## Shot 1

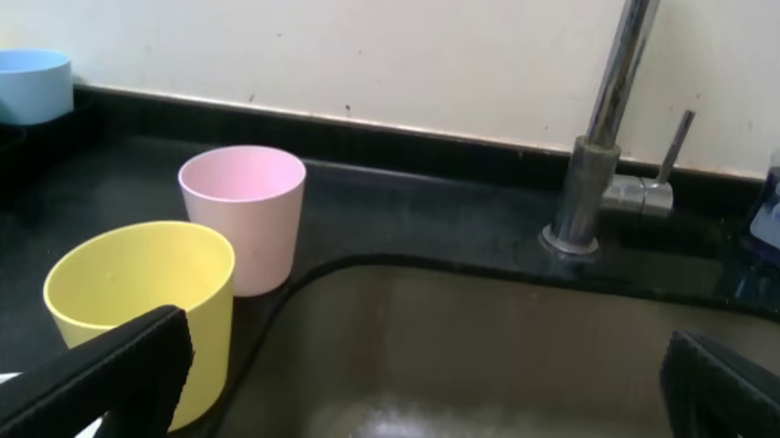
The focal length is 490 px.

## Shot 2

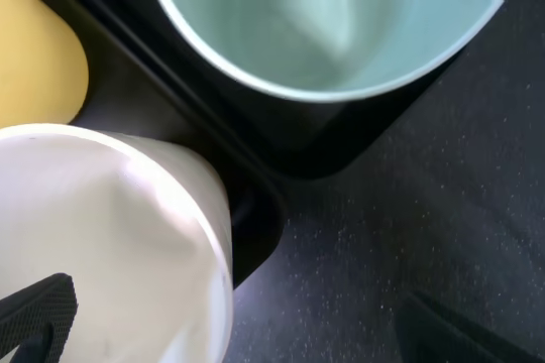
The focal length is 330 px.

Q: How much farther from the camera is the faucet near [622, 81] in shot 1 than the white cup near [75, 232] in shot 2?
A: 16.8cm
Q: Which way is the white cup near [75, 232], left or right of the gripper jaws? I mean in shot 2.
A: Left
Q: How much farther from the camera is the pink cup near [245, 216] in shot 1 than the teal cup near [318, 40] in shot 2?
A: 11.2cm
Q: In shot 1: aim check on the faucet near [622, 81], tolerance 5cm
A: No
